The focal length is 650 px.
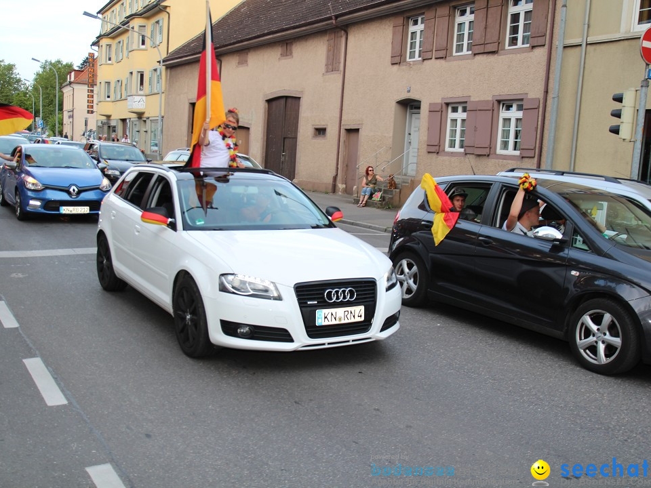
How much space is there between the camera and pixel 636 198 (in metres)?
6.65

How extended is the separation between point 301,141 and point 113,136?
3627 cm

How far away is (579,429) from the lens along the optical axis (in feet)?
14.4

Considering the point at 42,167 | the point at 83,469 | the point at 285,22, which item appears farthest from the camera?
the point at 285,22

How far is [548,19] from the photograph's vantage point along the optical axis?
17140 mm

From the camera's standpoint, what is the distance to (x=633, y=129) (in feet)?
35.5

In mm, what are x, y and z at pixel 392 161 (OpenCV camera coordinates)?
(2374, -2900, 22982)

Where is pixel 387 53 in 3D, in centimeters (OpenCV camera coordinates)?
(219, -671, 2303)

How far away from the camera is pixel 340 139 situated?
25.6m

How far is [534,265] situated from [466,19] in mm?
15676

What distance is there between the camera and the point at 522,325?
6.28 meters

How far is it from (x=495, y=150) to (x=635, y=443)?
15.6 metres

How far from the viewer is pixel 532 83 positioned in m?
17.8

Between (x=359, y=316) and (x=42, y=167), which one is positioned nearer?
(x=359, y=316)

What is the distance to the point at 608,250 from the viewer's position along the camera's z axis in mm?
5693

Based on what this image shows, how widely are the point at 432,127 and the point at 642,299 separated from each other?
16380mm

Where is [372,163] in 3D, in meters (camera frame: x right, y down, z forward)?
(1.72, -2.93, 23.82)

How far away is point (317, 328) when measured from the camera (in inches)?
198

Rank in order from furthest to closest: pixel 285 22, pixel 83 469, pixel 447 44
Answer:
1. pixel 285 22
2. pixel 447 44
3. pixel 83 469

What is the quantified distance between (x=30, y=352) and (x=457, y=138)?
55.7ft

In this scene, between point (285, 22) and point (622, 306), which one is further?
point (285, 22)

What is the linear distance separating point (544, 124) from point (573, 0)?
315cm

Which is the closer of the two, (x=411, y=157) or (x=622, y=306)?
(x=622, y=306)
